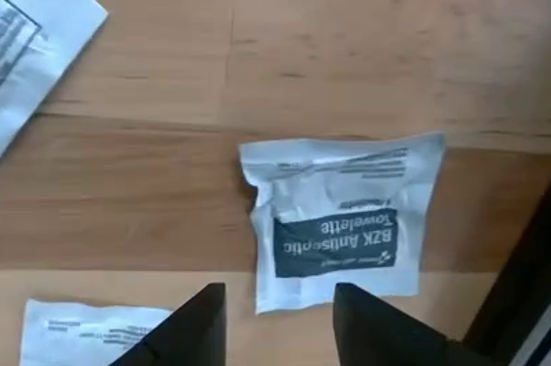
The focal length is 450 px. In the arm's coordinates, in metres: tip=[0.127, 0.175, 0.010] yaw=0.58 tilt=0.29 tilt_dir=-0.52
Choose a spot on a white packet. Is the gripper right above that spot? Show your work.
White packet: at (343, 189)
Where the gripper would land: (271, 248)
Error right in the picture ~ 0.019 m
Error up in the picture ~ 0.018 m
Picture right, in the arm's axes = (cos(yaw), sin(yaw)) = (cos(0.58), sin(0.58)) = (0.836, 0.548)
Picture up, in the arm's axes = (-sin(yaw), cos(yaw)) = (-0.548, 0.836)
Move = error right * picture right + error up * picture up = 0.019 * (0.836, 0.548) + 0.018 * (-0.548, 0.836) = (0.006, 0.025) m
Goal = tip + move = (0.127, 0.175) + (0.006, 0.025) = (0.133, 0.200) m
Length of the move = sqrt(0.006**2 + 0.025**2) = 0.026 m
Lined up (within 0.02 m)? 0.026 >= 0.02, so no
